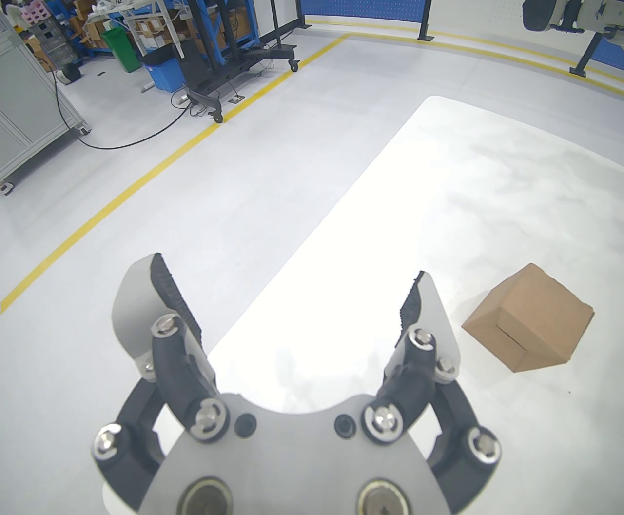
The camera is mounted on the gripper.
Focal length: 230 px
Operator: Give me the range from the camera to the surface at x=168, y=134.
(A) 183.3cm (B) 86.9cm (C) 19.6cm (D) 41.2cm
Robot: A
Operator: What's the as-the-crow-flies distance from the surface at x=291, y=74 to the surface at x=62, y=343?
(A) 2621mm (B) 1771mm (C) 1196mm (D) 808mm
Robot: A
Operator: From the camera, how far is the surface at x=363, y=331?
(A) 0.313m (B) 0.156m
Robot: A
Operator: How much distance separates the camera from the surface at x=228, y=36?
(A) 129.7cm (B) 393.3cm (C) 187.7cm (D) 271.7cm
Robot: C
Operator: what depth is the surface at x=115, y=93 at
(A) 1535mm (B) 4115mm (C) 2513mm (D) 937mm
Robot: C
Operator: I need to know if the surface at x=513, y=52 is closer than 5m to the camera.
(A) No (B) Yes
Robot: B
